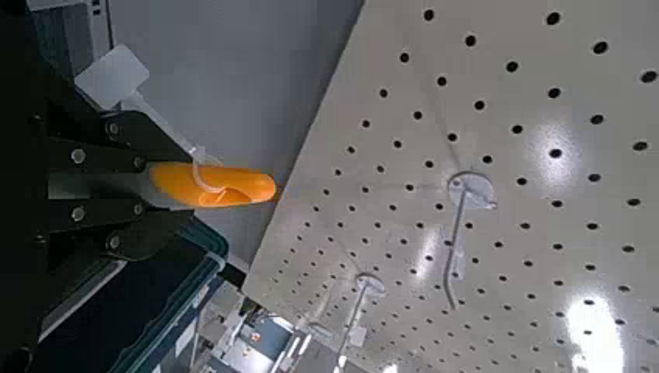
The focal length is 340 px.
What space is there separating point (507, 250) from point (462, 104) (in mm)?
133

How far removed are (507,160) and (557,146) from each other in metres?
0.030

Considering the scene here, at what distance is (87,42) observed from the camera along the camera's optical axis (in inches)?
7.21

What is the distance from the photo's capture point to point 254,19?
28.5 cm

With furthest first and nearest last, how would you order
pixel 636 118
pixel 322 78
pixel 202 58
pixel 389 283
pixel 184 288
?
pixel 389 283, pixel 202 58, pixel 322 78, pixel 184 288, pixel 636 118

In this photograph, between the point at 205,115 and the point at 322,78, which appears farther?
the point at 205,115

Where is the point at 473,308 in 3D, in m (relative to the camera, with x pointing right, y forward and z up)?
(0.142, 0.336, -0.118)

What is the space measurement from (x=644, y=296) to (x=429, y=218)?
0.163m

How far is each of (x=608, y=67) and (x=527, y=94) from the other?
1.52 inches

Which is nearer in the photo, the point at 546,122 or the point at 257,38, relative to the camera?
the point at 546,122

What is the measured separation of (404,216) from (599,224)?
5.45 inches

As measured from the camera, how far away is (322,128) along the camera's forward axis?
28.1cm

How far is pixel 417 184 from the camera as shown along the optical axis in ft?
0.899

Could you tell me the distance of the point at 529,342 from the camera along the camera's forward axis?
33.2 centimetres

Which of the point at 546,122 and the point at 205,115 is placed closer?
the point at 546,122

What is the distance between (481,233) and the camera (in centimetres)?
27.7

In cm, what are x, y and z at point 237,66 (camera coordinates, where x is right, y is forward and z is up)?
(-9.1, 32.2, 12.0)

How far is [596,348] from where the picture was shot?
300mm

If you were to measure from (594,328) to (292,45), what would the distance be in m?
0.354

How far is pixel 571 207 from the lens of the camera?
23.2 centimetres

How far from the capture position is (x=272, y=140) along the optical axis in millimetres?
361

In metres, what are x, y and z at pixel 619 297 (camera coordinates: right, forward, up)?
(0.223, 0.259, -0.083)

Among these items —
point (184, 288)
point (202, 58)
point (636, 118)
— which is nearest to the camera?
point (636, 118)
